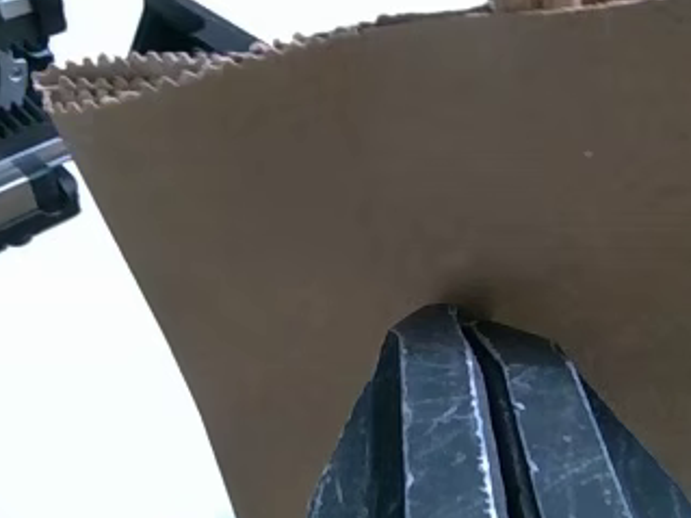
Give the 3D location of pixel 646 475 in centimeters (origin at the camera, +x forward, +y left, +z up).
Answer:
(6.6, -2.4, -1.7)

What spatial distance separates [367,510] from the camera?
64mm

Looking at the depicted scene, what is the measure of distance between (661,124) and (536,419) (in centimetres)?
2.9

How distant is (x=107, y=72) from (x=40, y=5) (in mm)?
49

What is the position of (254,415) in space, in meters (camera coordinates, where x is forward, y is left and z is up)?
(0.126, 0.013, -0.023)

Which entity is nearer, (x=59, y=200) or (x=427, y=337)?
(x=427, y=337)

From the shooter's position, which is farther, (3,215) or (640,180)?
(3,215)

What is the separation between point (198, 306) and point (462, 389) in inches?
1.97

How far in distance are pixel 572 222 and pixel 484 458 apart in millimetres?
29

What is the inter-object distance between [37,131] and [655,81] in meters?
0.120

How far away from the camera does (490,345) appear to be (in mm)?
90

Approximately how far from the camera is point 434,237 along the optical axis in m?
0.094

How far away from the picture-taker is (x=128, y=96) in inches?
3.99

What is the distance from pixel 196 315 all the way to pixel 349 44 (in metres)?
0.047

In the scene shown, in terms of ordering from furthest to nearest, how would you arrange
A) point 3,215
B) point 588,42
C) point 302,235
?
point 3,215 → point 302,235 → point 588,42

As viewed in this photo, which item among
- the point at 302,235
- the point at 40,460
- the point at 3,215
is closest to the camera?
the point at 302,235

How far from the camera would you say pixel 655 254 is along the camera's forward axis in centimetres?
8.3

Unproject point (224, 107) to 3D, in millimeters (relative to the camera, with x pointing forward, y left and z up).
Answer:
(98, 14, 17)

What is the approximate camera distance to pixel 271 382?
0.395 ft

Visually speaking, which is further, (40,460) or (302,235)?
(40,460)

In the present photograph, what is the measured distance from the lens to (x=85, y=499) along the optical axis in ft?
0.730

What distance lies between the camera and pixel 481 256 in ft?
0.303

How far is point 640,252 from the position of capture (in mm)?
84
